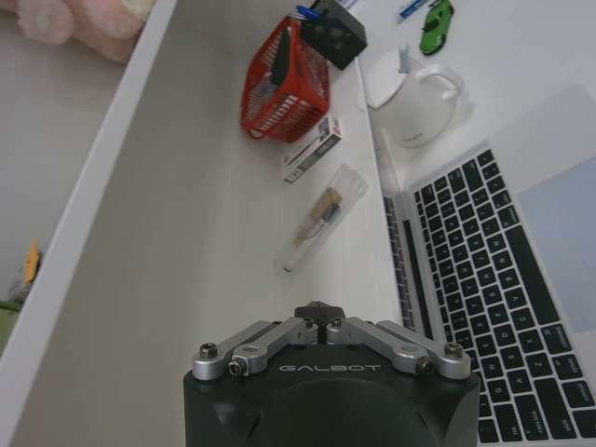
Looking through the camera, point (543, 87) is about 38cm away.
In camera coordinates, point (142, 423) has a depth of 43cm.
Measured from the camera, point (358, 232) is 54cm away.
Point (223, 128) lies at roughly 74cm from the camera.
